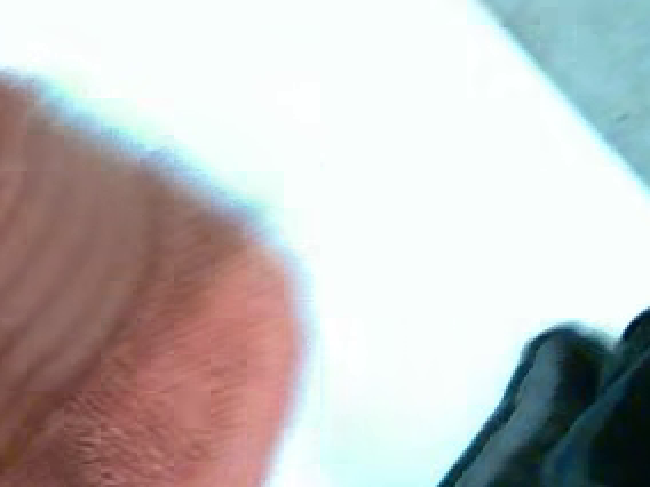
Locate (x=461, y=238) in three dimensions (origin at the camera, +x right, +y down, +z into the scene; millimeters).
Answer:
(56, -3, 399)

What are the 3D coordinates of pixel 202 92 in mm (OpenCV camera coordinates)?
(-44, -55, 324)

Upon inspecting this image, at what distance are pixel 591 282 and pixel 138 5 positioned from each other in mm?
263

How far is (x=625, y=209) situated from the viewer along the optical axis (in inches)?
22.18

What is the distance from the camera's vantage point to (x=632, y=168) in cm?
61.2

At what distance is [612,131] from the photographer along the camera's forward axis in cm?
60.7

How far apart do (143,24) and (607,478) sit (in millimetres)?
209

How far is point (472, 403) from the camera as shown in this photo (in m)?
0.340

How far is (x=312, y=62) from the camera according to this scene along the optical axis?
392 millimetres

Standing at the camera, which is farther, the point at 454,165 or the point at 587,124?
the point at 587,124

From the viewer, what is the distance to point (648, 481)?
11.55 inches

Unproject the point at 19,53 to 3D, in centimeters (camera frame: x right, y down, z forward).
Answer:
(-9.5, -5.9, 26.7)

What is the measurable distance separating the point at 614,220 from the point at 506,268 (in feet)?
0.488

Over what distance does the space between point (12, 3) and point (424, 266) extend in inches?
7.29

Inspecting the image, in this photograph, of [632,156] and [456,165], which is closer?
[456,165]

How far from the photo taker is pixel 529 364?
0.366 m

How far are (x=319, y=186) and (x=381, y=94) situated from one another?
0.094 meters

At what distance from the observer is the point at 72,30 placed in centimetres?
29.0

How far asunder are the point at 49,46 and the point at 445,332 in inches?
6.97

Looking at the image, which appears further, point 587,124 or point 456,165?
point 587,124

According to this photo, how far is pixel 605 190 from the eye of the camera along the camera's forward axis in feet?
1.826
